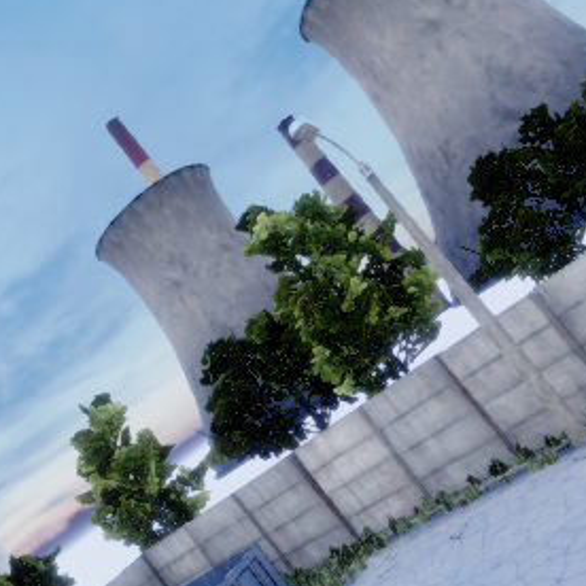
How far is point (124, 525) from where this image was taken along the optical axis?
86.1ft

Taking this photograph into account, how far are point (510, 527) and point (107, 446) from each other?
17.8 meters

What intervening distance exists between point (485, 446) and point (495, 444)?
292 millimetres

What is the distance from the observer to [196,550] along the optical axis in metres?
24.5

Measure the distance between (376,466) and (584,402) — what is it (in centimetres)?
601

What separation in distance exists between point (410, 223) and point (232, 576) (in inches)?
423

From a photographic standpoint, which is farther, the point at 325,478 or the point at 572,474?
the point at 325,478

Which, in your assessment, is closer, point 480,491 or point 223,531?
point 480,491

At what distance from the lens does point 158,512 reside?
28.2 metres

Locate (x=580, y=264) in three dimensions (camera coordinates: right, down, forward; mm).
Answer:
(6909, -512, 18251)

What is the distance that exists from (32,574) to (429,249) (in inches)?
734

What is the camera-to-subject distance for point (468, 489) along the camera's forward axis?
18914 millimetres

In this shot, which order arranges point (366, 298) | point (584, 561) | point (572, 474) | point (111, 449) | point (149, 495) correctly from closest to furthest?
point (584, 561), point (572, 474), point (366, 298), point (111, 449), point (149, 495)

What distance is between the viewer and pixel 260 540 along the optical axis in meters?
23.2

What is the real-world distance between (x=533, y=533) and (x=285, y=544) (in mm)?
10494

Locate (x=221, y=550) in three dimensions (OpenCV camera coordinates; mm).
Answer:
(-2624, 9581, 23897)

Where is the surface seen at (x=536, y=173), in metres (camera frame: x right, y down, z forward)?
(7.06, -3.34, 22.45)

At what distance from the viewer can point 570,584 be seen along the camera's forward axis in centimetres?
1175

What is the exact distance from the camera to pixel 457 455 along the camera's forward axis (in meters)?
20.2

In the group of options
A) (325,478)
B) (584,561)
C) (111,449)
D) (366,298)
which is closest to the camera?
(584,561)

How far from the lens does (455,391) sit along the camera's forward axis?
1989 centimetres

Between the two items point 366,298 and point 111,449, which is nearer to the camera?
point 366,298

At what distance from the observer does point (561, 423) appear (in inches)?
694
